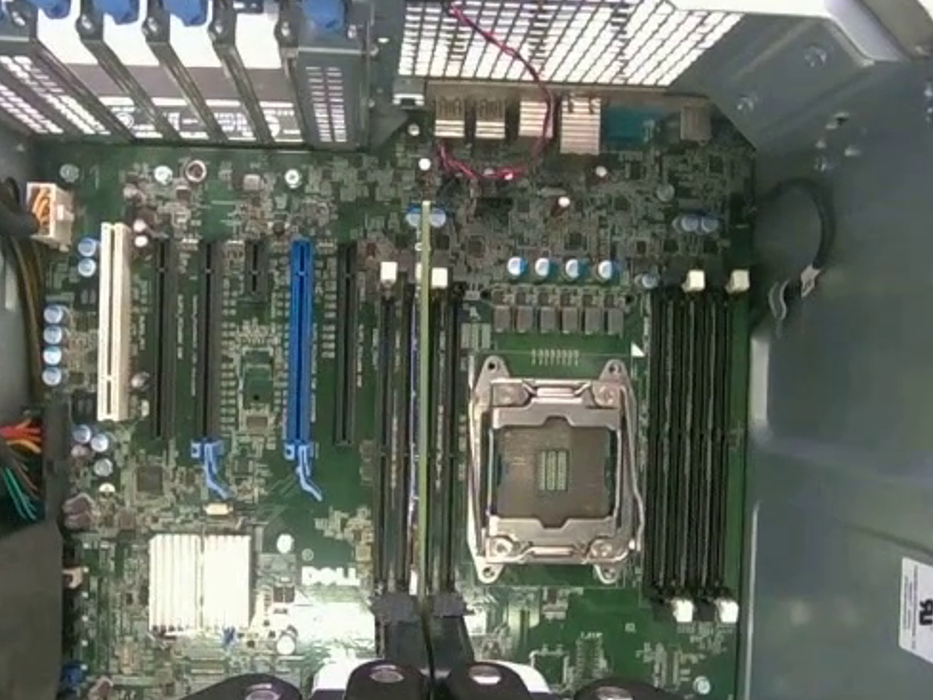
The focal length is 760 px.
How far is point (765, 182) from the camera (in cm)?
33.7
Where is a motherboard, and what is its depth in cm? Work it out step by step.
Location: (354, 377)
Endpoints: (73, 436), (744, 412)
Size in pixels = √((744 - 73)² + (436 - 412)²) = 671 px
Physical size ≈ 30.4 cm
Distance from the camera = focal length · physical size / size in pixels = 760 · 30.4 / 671 = 34.4 cm
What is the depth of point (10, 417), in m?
0.319
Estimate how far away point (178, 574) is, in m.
0.332
